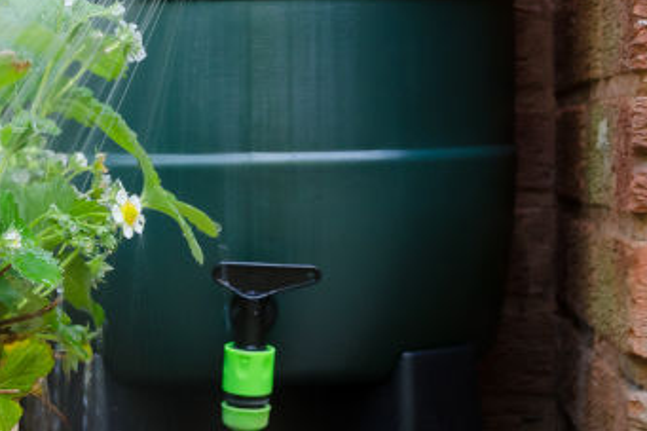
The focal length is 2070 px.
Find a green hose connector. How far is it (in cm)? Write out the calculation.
Pixel: (247, 386)
Opposite edges: (243, 430), (249, 350)
Size in the image = sqrt((249 - 243)^2 + (430 - 350)^2) = 80 px
Real size ≈ 4.6 cm
Depth = focal length * real size / size in the image = 2070 * 4.6 / 80 = 119.0 cm
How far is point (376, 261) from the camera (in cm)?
125.1
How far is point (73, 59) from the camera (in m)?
0.904
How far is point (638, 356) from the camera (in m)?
1.167
